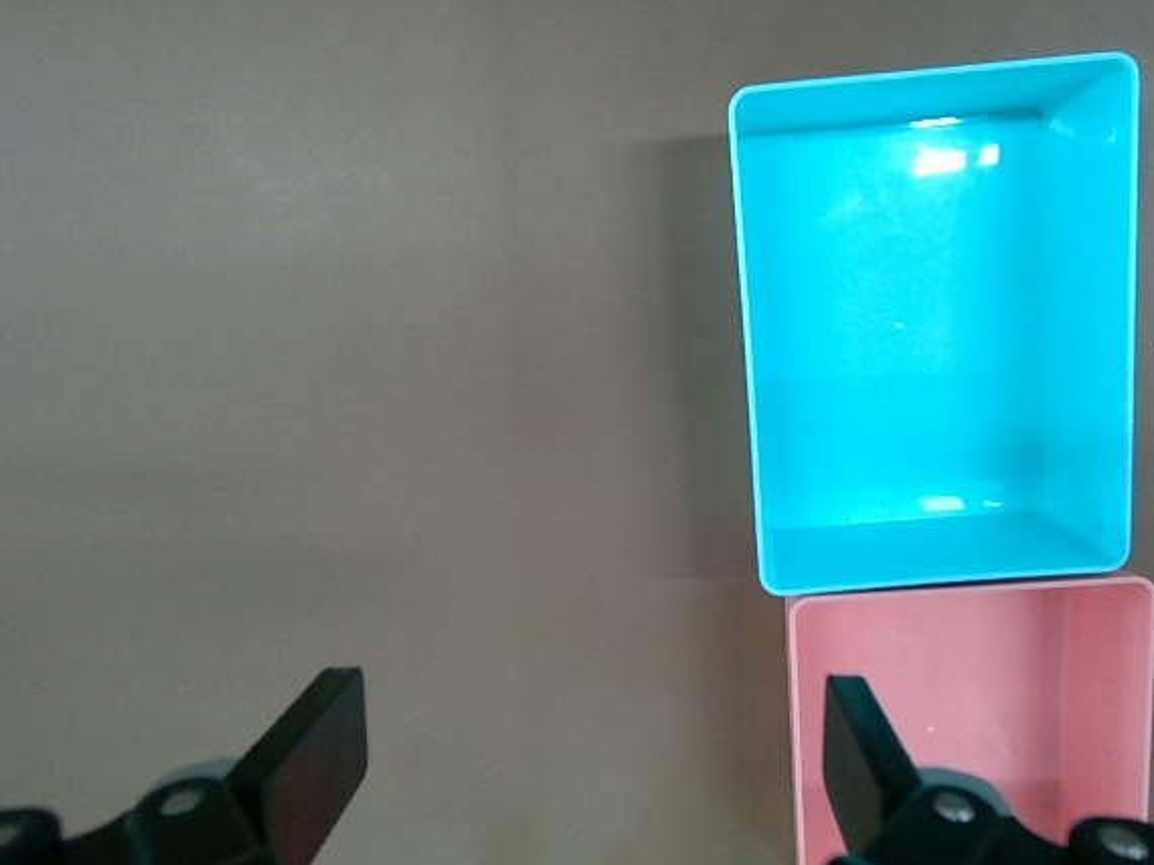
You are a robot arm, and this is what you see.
What sign is the blue bin at (938, 215)'s horizontal offset from centre if rightward counts as positive, negative or positive?
Positive

Would tapping the pink bin at (1015, 685) from the left move it closer to the middle of the image?
No

